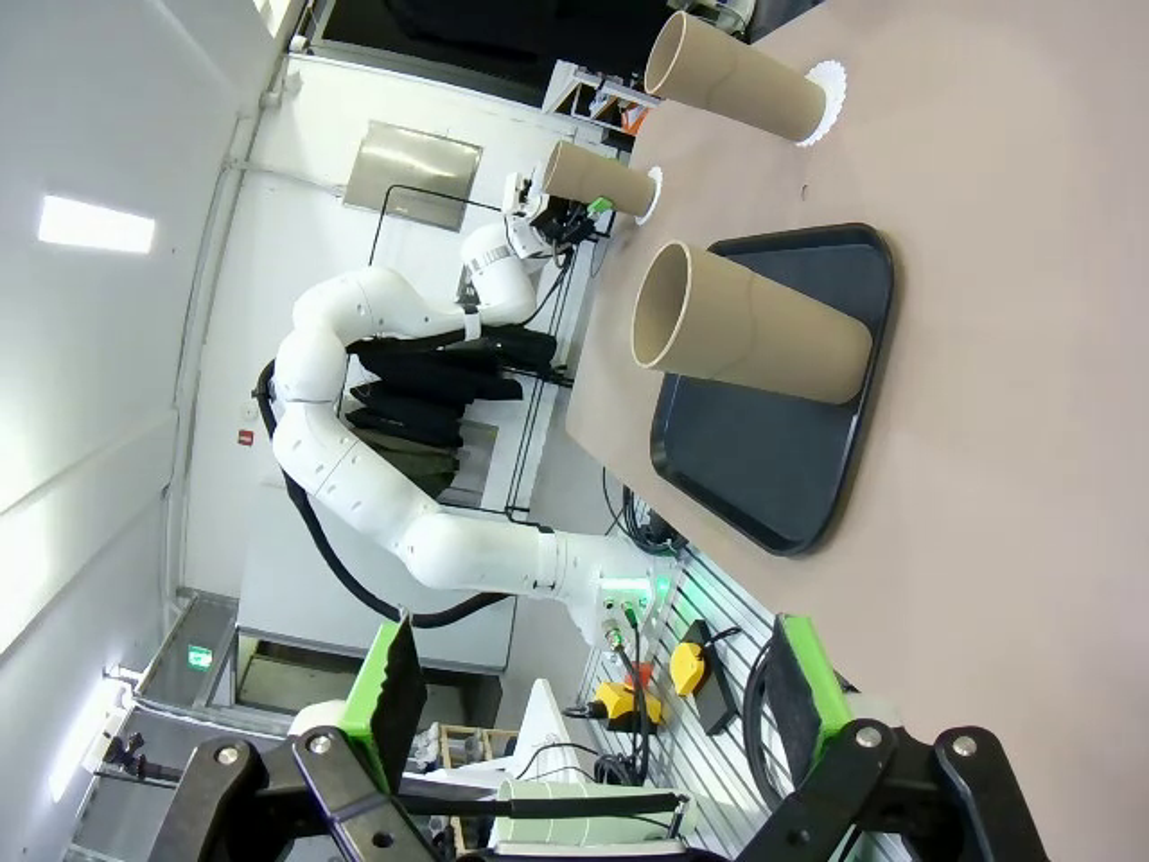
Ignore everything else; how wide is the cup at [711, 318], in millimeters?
~73 mm.
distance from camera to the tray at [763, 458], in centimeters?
~54.9 cm.
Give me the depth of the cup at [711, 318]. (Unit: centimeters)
~38.1 cm.
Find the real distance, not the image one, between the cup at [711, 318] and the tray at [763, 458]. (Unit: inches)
~8.1 in.
